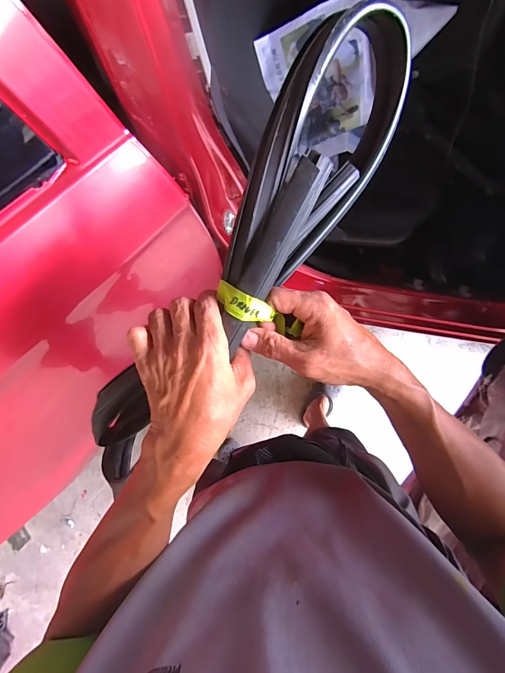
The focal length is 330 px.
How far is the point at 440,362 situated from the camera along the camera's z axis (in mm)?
1385

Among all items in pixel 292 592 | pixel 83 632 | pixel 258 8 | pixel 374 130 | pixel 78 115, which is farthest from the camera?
pixel 258 8

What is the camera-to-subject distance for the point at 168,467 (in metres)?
0.269

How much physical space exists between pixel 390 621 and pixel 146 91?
59.9 cm

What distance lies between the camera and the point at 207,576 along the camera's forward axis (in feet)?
0.894

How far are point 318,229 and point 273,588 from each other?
0.306 meters

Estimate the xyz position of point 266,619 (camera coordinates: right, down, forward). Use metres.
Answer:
(0.010, 0.189, 0.218)

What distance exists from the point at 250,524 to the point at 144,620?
0.121 meters

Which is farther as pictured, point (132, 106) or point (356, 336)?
point (132, 106)

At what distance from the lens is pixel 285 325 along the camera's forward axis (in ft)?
1.052

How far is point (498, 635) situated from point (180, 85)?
615 millimetres

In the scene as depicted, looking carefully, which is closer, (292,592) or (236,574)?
(292,592)

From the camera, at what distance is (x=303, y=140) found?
0.854 m

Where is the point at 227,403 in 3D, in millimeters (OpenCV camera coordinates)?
(-21, 57, 280)

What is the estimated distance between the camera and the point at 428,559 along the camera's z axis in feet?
0.806

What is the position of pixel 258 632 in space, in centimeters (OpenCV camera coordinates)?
(0.4, 18.9, 20.9)

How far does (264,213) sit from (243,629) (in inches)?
11.75

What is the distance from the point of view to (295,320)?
1.035 feet

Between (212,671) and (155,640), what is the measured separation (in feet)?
0.167

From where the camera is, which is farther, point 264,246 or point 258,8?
point 258,8

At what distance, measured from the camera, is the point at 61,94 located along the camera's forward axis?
0.394 metres

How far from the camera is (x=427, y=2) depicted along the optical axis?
0.688m

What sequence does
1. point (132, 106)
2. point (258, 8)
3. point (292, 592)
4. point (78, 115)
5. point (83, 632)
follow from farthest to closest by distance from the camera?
point (258, 8), point (132, 106), point (78, 115), point (83, 632), point (292, 592)
